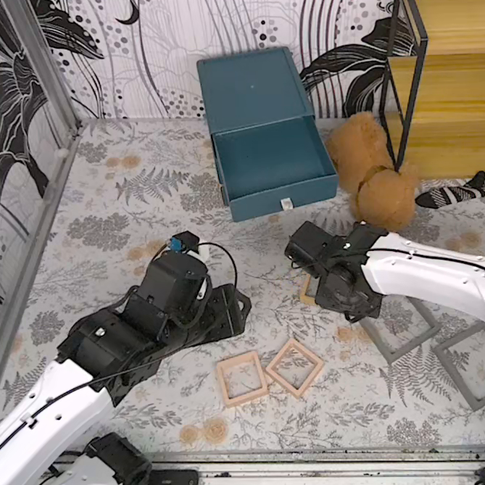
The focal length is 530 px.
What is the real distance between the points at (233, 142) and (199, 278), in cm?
43.1
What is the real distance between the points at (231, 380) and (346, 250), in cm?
35.3
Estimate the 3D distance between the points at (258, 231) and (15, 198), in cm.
48.9
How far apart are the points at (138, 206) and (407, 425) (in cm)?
64.7
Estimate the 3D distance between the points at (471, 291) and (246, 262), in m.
0.55
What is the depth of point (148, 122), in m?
1.24
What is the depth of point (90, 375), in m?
0.50
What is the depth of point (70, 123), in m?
1.25
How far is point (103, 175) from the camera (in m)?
1.14
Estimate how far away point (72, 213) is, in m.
1.08
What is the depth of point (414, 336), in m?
0.91
